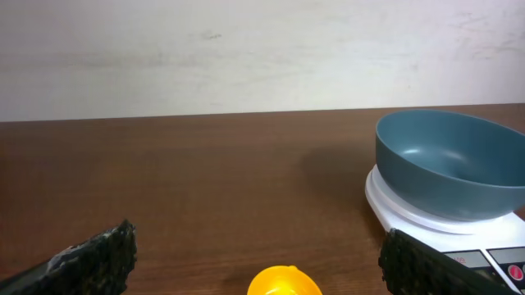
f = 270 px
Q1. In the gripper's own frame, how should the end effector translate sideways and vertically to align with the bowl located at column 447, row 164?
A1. 25.0cm to the right, then 10.5cm down

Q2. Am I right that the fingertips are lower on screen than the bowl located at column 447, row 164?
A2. yes

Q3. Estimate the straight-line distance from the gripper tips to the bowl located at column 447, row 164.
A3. 36.2cm

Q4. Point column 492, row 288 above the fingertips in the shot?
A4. no

